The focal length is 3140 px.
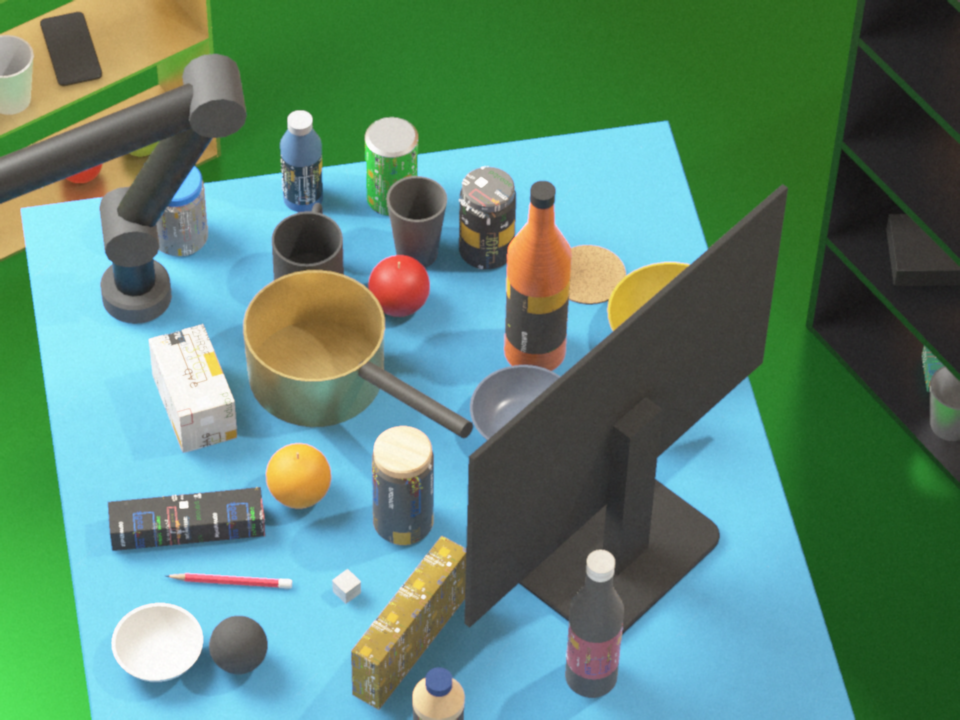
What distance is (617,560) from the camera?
362.5cm

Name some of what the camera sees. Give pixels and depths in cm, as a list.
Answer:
- ball (238, 644): 352.0 cm
- block (346, 586): 361.7 cm

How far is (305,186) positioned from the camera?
395.4cm

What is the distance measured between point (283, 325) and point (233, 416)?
0.18 metres

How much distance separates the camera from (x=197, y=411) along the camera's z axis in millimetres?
3705

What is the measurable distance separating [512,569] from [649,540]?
27.3 centimetres

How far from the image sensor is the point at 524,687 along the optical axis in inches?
140.34

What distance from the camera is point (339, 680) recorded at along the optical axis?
3566mm

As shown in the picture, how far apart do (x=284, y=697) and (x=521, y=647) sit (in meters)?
0.28

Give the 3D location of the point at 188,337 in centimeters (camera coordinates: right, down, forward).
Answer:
(-35.1, -2.7, 377.3)

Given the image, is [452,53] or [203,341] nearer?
[203,341]

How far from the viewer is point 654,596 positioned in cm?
363.2

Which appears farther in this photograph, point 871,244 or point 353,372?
point 871,244

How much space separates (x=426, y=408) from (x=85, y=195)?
153.7cm

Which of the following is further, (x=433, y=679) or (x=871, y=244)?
(x=871, y=244)

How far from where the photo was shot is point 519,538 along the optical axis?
11.240 ft

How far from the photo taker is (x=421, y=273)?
151.85 inches

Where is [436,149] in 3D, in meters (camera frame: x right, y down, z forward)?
(-0.071, -0.345, 5.138)
